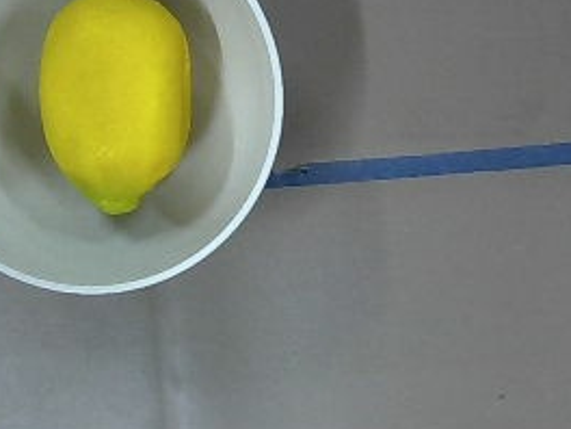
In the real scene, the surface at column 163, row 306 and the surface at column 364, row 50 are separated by 149 mm, point to point.
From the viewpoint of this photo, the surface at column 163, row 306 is 467 mm away.
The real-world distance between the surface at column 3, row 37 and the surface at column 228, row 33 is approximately 98 mm.
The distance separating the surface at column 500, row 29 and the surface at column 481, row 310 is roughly 128 mm.
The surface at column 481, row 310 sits 454 mm from the camera.
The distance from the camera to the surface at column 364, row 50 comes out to 452 mm.
